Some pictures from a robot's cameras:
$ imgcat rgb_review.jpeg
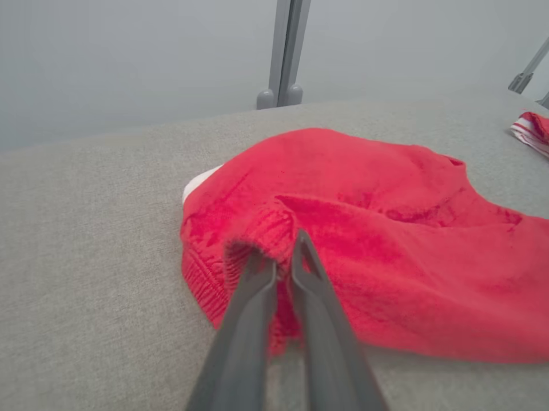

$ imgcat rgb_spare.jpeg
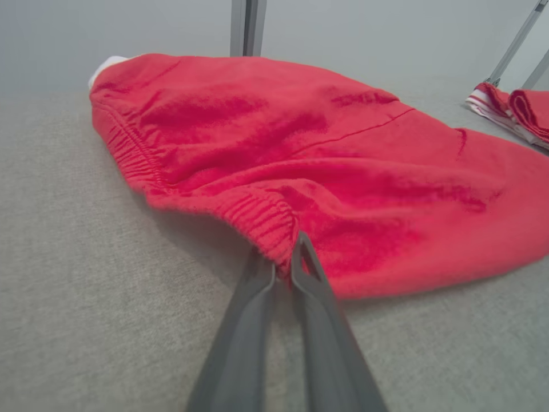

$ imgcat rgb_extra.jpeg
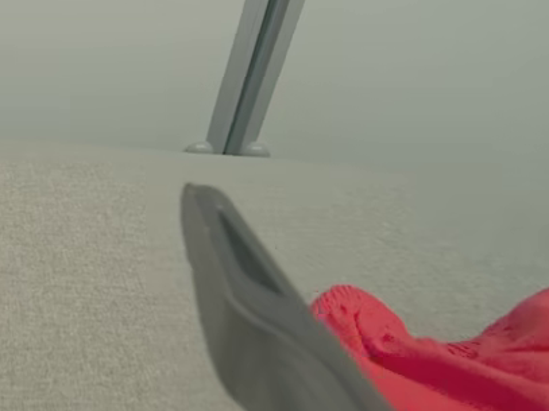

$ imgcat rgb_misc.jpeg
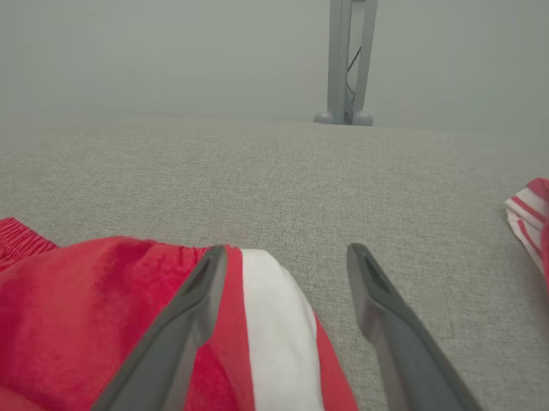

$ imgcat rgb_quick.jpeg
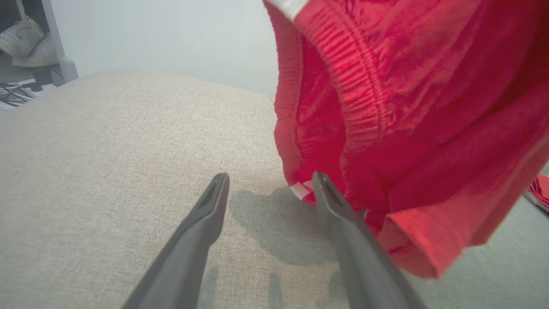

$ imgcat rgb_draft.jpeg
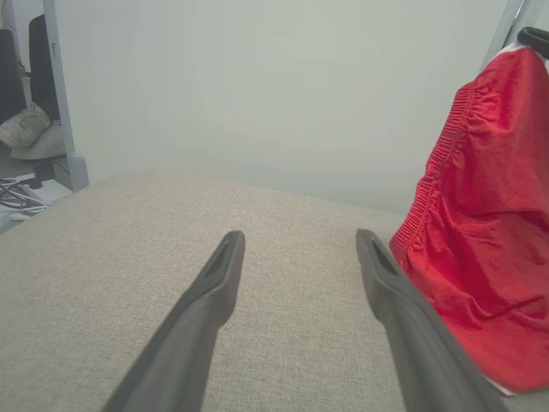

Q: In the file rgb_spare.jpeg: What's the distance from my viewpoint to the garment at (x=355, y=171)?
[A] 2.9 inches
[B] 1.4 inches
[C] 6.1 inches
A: [C] 6.1 inches
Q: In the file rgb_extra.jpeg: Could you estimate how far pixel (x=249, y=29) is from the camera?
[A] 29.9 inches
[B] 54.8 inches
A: [A] 29.9 inches
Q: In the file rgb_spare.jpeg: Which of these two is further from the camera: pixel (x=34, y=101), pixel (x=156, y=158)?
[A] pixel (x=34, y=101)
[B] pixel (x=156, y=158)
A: [A] pixel (x=34, y=101)
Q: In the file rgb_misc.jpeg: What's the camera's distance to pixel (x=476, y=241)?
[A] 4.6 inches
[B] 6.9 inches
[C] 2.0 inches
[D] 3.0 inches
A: [B] 6.9 inches
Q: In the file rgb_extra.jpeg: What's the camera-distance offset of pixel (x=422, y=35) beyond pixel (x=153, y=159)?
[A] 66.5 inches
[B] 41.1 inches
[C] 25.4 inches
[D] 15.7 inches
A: [D] 15.7 inches
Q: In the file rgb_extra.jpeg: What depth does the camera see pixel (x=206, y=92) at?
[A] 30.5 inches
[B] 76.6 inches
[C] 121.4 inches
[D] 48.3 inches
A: [A] 30.5 inches
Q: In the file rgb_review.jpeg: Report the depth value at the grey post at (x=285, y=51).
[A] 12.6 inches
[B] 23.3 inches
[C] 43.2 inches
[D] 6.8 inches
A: [B] 23.3 inches
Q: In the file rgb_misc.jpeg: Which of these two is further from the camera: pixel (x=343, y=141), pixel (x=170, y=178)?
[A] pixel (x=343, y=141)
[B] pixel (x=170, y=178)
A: [A] pixel (x=343, y=141)
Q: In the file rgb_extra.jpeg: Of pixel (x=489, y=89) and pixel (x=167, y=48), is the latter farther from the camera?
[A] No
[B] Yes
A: [A] No
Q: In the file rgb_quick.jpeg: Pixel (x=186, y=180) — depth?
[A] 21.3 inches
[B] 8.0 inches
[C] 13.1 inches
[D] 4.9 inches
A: [B] 8.0 inches
